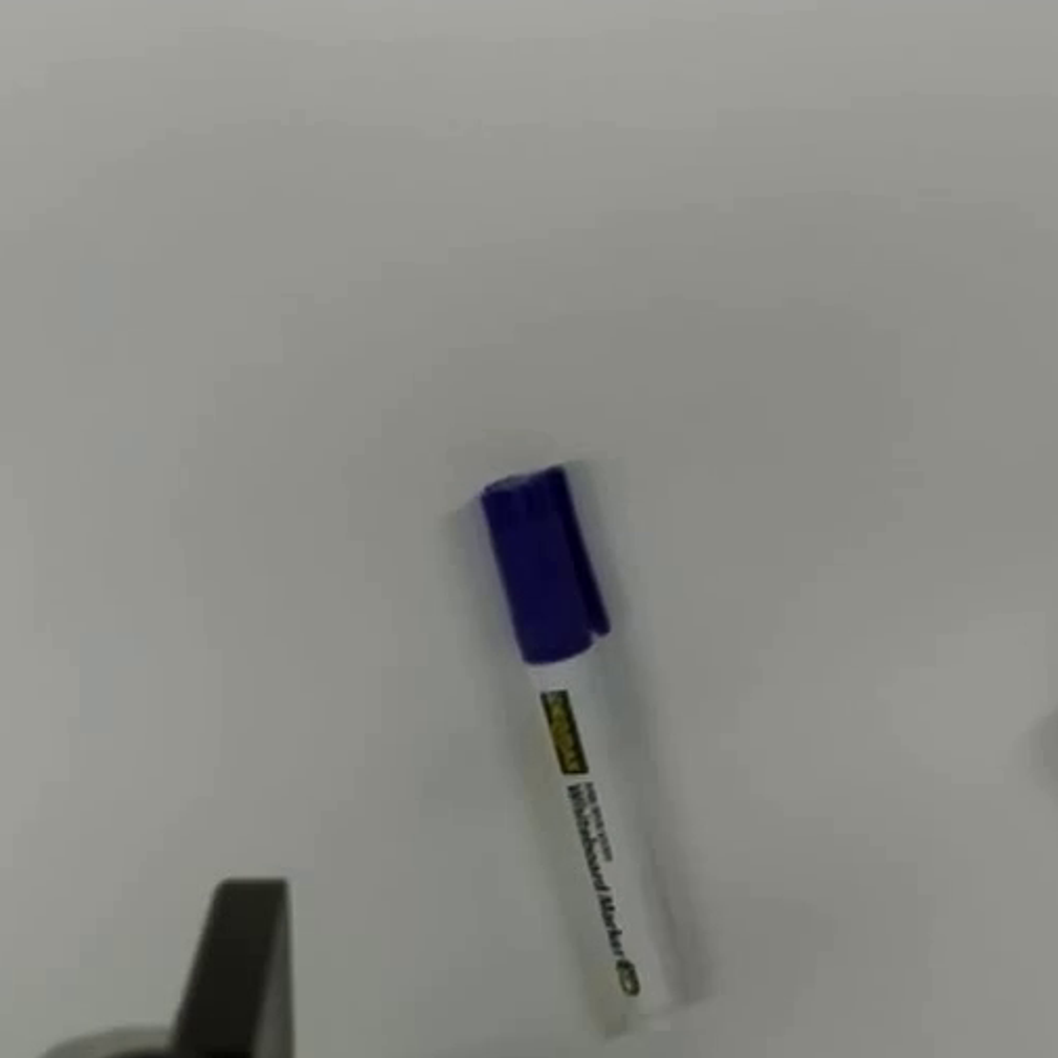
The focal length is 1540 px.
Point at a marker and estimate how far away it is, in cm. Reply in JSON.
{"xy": [558, 616], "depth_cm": 31.7}
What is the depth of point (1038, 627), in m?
0.34
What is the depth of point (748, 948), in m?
0.36
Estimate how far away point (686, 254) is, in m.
0.31
